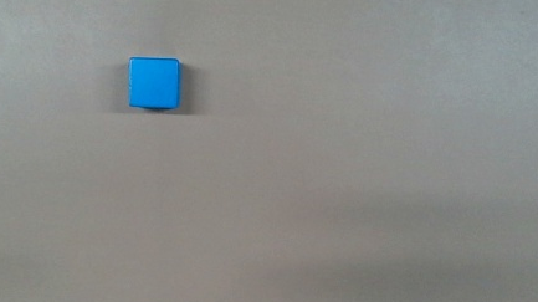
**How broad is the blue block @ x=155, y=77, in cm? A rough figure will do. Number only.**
5

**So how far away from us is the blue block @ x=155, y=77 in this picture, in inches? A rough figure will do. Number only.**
19

